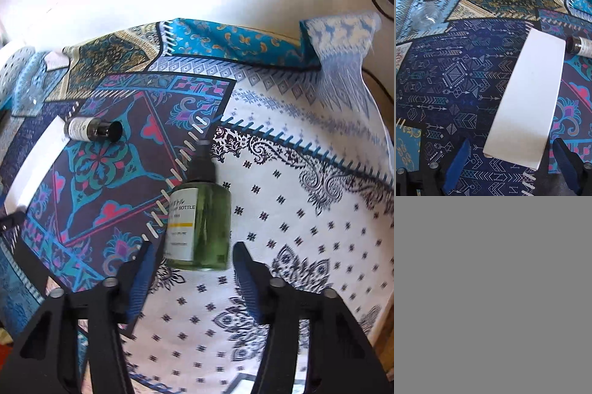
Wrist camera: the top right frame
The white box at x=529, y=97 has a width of 4.9 cm.
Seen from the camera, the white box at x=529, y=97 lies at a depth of 11.4 cm.
